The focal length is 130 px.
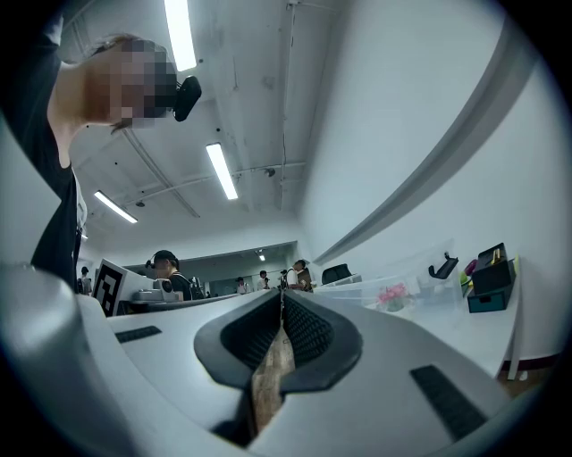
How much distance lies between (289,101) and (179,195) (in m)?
3.121

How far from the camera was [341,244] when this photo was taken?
2039 mm

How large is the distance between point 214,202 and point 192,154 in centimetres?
153.8

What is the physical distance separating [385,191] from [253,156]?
90.49 inches

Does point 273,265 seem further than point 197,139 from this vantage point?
Yes

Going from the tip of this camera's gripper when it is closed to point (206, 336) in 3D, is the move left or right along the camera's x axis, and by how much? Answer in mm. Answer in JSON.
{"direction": "left", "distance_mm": 27}

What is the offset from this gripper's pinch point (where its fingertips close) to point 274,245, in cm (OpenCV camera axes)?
(-21.5, 52.6, 354.6)

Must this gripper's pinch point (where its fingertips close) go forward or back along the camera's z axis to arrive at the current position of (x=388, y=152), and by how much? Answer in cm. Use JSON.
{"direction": "forward", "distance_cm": 67.9}

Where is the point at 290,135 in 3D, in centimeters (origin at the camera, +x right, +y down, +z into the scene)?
(12.9, -144.7, 194.2)

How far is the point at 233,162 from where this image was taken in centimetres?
231.7

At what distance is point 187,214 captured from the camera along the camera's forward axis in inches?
145.75

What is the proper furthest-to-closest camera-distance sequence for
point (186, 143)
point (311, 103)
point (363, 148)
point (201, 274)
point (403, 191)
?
1. point (201, 274)
2. point (186, 143)
3. point (311, 103)
4. point (363, 148)
5. point (403, 191)

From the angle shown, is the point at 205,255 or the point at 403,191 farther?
the point at 205,255

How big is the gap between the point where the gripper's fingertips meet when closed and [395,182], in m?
1.140

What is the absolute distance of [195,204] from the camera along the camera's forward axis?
3.360 meters

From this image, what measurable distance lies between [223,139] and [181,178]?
4.474 feet

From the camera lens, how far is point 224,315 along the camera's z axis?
6.3cm

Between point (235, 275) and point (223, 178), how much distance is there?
3594 millimetres

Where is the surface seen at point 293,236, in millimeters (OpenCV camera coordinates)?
(292, 335, 3672)

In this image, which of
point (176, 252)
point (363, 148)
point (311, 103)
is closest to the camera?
point (363, 148)

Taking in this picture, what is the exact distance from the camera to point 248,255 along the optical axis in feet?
15.766

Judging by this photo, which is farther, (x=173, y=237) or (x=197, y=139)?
(x=173, y=237)

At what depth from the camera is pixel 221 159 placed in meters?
1.755

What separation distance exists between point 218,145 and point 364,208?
191.8 centimetres

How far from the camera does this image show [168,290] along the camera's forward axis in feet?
0.448

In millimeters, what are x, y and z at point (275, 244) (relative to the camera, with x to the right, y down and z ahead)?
(-193, 518, 3575)

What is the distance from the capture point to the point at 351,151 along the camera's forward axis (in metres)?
1.187
